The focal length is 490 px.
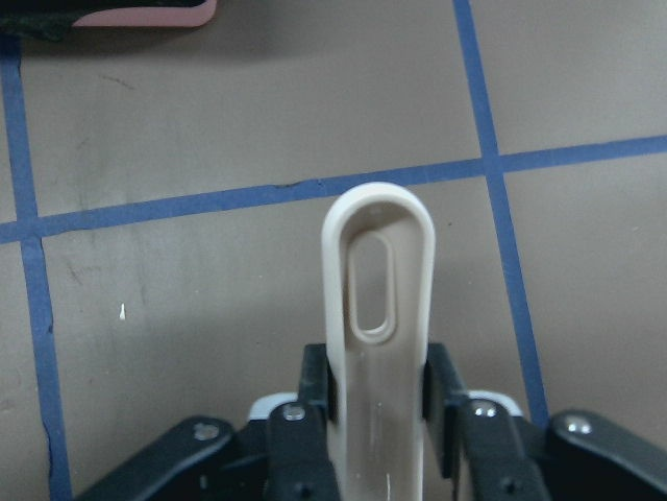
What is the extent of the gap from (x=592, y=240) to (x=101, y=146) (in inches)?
10.33

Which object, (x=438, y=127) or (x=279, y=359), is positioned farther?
(x=438, y=127)

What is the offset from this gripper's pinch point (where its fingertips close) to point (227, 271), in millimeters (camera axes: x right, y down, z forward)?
(-69, -27, 86)

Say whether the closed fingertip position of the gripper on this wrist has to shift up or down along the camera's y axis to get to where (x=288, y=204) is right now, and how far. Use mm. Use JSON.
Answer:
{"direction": "up", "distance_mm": 62}

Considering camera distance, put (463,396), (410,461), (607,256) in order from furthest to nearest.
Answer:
1. (607,256)
2. (410,461)
3. (463,396)

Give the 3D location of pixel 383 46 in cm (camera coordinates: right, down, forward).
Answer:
(2.3, -11.0, 26.6)

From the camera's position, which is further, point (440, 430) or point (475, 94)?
point (475, 94)

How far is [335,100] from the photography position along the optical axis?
0.260m

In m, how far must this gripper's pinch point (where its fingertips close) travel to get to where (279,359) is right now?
0.095

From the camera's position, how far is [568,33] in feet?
0.906

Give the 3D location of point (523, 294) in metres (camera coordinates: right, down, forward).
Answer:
(0.096, 0.024, 0.257)

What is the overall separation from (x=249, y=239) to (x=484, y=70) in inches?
6.23

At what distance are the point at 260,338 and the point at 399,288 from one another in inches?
4.46

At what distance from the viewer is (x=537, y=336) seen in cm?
25.5

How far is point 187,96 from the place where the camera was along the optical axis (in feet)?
0.832

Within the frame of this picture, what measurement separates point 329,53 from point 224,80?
0.190 ft

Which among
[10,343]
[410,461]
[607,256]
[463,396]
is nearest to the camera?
[463,396]

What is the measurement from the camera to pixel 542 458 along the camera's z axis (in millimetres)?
83

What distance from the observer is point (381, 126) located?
261 mm

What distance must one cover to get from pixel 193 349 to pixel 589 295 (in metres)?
0.208

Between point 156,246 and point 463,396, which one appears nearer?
point 463,396

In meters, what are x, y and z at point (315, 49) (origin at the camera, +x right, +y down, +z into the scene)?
(-0.014, -0.107, 0.262)

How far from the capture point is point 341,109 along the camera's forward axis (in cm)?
26.0

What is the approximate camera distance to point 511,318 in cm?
25.5

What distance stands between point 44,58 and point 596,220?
303mm

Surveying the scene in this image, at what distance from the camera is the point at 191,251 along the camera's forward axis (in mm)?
245

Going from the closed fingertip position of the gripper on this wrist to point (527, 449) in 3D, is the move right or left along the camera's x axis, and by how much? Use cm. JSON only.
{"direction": "right", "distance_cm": 2.2}
